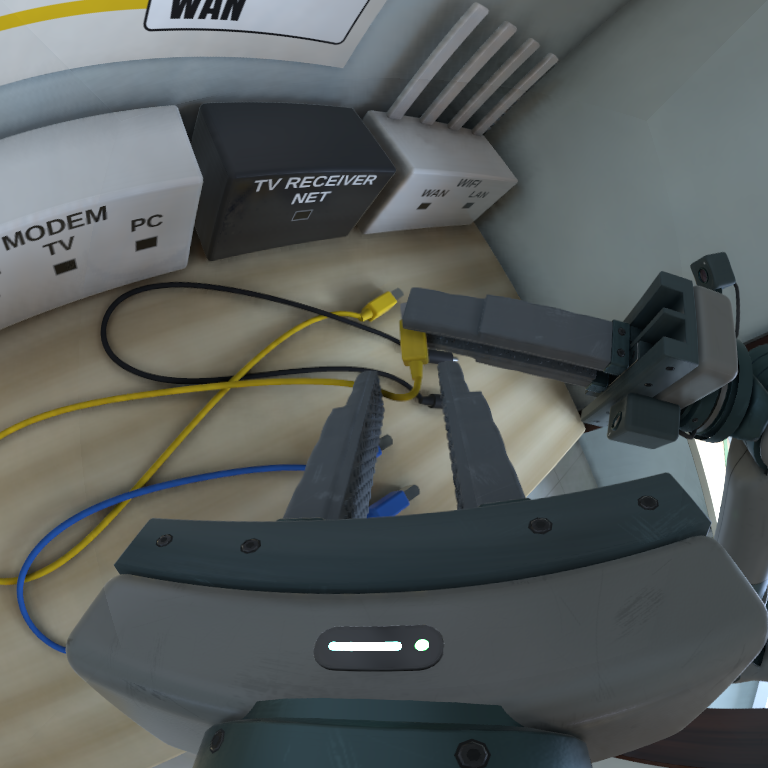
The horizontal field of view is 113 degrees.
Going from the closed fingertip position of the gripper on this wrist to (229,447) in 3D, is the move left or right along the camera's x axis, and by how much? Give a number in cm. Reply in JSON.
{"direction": "left", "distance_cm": 10.9}

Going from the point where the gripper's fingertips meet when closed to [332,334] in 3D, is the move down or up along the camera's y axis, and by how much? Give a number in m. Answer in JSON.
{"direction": "up", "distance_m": 0.039}

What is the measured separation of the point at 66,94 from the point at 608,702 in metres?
0.314

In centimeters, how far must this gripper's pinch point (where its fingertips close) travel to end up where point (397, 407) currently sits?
9.0

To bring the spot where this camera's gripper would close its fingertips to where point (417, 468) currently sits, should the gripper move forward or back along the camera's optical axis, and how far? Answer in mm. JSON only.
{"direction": "forward", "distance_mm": 79}

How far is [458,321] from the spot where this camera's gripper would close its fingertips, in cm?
4.5

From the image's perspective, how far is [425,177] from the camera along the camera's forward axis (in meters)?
0.284

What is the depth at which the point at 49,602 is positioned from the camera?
0.440 feet

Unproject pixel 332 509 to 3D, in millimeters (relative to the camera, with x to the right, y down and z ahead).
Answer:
(-14, 34, 100)

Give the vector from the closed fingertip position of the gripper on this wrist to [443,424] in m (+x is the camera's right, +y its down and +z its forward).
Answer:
(0.034, 0.031, 0.106)

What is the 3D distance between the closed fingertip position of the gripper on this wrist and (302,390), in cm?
8.8

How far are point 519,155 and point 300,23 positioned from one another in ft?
0.987

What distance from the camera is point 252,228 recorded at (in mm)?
242

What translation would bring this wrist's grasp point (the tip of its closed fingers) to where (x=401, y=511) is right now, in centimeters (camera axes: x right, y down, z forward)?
(-0.2, 9.0, 6.1)

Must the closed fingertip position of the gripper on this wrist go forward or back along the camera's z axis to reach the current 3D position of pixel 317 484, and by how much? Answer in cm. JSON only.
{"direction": "back", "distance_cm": 9.7}

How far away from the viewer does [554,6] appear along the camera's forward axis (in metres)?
0.205

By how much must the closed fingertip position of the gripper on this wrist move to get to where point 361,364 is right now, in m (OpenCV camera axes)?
(-0.031, -0.016, 0.085)

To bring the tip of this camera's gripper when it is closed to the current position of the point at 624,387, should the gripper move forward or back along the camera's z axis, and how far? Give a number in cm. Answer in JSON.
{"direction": "back", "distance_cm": 2.5}

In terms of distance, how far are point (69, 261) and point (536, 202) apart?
44.2 centimetres

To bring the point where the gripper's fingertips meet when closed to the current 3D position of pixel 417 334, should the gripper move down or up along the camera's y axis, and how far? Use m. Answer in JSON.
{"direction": "up", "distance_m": 0.030}
